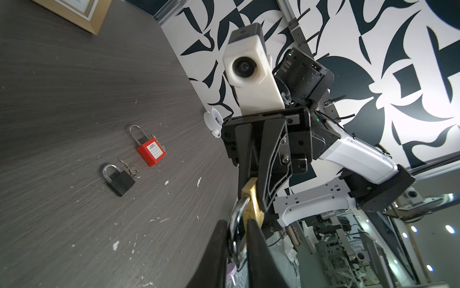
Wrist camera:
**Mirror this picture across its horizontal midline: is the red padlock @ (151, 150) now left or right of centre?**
Left.

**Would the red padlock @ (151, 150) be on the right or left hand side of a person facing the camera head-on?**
Right.

